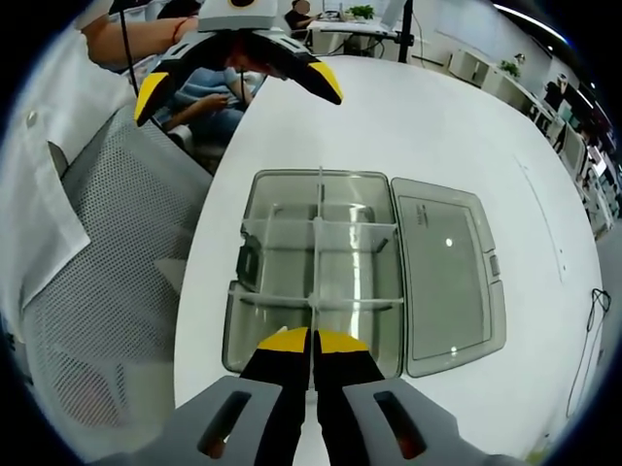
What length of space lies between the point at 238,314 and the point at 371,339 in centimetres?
10.7

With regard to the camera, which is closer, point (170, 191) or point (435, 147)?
point (170, 191)

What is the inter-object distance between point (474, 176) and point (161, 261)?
1.395ft

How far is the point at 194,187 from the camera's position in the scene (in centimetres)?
22.2

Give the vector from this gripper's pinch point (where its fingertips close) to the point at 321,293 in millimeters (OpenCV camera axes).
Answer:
(4, -14, 43)

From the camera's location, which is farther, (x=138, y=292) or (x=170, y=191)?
(x=170, y=191)

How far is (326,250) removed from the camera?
0.607 ft

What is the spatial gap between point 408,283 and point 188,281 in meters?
0.203

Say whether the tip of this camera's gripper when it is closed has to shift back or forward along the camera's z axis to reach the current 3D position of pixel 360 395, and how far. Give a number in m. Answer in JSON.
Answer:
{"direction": "back", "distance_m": 0.075}

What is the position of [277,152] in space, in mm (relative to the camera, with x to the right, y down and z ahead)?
(-44, -110, 248)

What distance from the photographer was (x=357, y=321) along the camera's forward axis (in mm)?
157

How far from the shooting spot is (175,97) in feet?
1.781

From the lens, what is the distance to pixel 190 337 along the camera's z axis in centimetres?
15.4

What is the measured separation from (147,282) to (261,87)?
1.421 feet

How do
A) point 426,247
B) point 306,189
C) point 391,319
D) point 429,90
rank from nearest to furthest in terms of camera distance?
point 391,319 < point 426,247 < point 306,189 < point 429,90

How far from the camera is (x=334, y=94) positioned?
14.6 centimetres

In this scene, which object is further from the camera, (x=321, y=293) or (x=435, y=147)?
(x=435, y=147)

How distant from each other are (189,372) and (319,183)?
218 millimetres

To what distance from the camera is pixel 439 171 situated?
226 mm

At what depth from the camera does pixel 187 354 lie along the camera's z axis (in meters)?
0.146

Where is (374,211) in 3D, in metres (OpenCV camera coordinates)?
(0.060, -0.025, 0.187)

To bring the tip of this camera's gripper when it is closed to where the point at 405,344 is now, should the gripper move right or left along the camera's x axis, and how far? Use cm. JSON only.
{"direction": "right", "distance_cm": 5.7}

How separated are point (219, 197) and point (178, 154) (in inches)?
3.04

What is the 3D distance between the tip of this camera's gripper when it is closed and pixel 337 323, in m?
0.037

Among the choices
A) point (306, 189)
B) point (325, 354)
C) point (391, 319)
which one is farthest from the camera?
point (306, 189)

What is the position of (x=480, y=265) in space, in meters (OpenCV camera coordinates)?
(0.163, 0.027, 0.147)

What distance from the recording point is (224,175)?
0.778 ft
